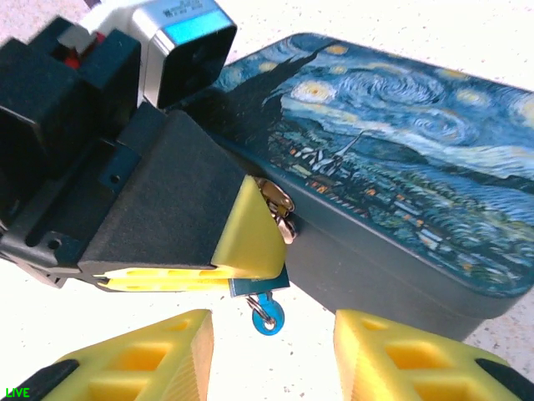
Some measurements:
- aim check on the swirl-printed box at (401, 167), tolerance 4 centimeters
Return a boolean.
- False
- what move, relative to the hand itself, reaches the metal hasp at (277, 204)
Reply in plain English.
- Approximately 0.2 centimeters to the right, 0.9 centimeters up and 5.9 centimeters forward.
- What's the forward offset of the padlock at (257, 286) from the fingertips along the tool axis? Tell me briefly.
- The padlock at (257, 286) is 3.2 centimeters ahead.
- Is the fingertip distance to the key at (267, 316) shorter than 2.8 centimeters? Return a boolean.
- False
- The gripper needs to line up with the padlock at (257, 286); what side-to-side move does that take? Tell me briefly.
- 0.6 centimeters to the left, more or less.
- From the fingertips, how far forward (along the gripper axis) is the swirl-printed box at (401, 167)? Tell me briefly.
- The swirl-printed box at (401, 167) is 5.6 centimeters ahead.
